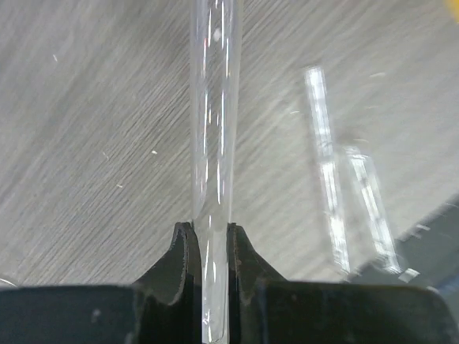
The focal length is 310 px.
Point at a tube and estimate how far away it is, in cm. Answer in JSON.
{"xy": [216, 19], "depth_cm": 17.3}
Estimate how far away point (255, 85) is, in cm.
18.6
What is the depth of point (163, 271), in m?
0.09
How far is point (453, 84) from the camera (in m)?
0.19
